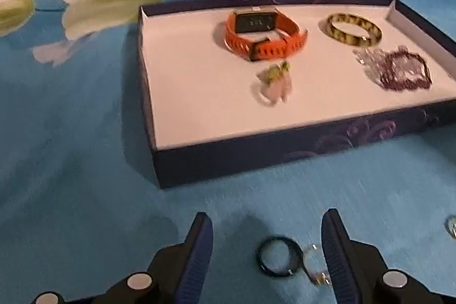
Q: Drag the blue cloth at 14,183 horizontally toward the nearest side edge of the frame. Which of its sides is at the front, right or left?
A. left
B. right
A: A.
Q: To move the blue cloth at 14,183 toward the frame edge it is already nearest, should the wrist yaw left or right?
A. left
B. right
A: B.
